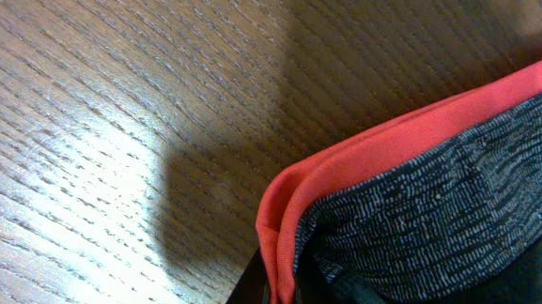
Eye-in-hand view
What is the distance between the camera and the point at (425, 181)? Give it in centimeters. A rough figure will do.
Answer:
About 9 centimeters
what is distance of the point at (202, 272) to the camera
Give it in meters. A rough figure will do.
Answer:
About 0.10 meters
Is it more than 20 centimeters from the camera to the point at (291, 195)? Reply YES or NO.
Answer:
NO
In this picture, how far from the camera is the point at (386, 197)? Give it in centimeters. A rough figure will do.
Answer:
About 9 centimeters
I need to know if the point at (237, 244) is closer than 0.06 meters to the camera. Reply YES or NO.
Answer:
NO
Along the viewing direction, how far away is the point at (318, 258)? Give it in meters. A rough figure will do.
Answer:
About 0.09 meters
